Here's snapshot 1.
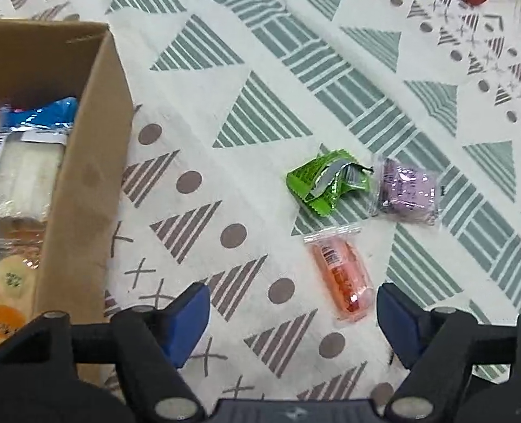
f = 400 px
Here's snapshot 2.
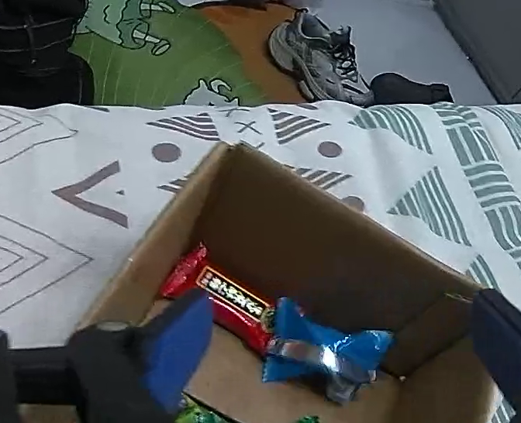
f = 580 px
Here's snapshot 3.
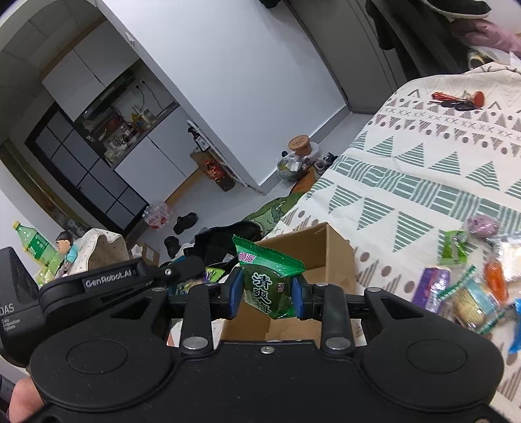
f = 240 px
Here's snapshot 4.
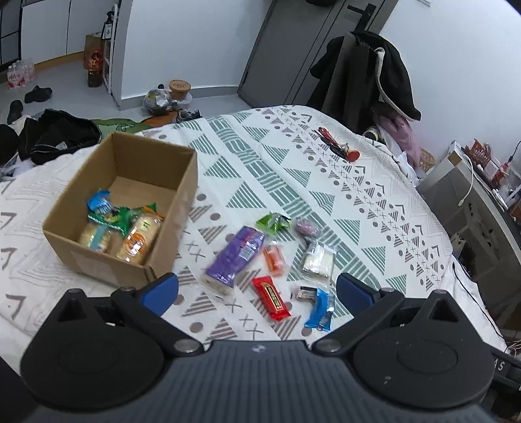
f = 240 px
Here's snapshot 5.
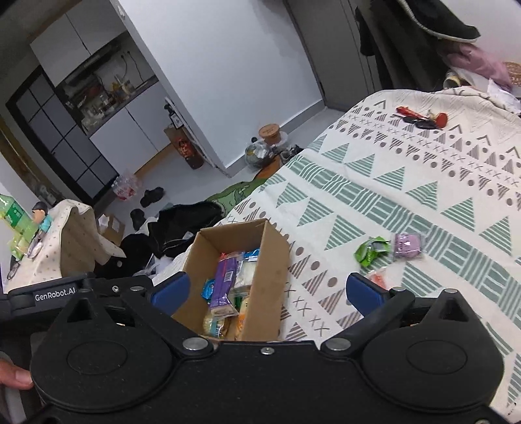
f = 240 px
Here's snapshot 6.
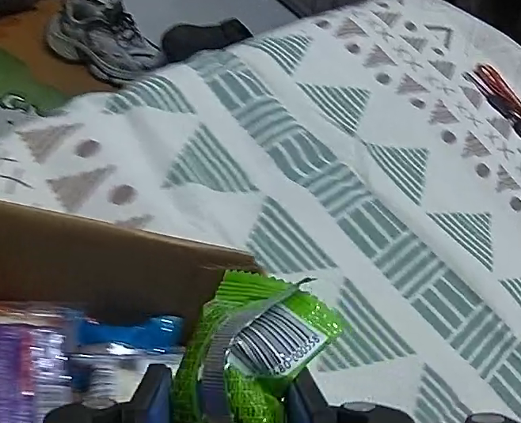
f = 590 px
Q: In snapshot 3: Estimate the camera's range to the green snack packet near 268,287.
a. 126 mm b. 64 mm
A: a
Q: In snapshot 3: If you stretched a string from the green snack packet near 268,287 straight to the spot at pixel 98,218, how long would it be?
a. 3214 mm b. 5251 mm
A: a
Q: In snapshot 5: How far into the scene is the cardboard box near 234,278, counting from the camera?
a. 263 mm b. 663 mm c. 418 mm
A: c
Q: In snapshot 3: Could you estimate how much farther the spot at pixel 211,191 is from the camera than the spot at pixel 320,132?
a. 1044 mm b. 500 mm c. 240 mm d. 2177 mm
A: b
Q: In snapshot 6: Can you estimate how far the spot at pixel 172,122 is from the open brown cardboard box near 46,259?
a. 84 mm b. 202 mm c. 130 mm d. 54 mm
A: b
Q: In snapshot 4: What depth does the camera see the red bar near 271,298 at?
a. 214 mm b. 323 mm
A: b
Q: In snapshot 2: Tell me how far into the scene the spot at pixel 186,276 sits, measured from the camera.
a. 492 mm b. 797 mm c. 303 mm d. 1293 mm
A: c
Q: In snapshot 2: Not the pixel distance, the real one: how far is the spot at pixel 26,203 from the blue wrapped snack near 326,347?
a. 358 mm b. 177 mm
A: b
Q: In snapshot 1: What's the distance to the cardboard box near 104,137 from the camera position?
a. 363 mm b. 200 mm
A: b
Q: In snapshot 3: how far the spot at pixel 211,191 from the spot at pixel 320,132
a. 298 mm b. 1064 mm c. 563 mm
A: b
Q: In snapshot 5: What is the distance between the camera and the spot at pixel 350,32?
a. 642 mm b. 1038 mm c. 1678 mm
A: b
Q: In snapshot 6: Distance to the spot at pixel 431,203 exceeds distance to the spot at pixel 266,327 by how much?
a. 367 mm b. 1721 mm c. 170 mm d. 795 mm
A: a
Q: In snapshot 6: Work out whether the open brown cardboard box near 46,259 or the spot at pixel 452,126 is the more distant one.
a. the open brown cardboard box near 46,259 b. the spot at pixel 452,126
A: b
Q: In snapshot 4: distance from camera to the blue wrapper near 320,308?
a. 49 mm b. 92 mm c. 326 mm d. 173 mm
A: c
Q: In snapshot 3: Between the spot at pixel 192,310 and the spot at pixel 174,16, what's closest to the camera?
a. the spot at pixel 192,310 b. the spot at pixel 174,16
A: a
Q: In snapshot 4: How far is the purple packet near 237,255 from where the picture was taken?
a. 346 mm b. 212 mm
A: a
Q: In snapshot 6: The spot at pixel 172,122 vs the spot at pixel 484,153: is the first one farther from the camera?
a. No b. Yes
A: a
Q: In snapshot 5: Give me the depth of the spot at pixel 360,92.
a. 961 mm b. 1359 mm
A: b
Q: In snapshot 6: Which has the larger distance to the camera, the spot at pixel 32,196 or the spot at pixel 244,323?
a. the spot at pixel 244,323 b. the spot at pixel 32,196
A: b
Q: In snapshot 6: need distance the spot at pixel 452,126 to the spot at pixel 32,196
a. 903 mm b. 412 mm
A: b
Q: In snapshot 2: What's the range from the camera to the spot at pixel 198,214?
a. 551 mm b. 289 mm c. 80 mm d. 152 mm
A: b
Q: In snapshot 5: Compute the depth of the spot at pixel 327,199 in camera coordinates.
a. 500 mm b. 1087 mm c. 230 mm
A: a
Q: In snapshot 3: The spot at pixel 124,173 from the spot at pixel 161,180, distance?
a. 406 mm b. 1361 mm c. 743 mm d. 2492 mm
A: a
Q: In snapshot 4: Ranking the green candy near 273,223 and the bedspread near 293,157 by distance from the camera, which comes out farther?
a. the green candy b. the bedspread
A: b
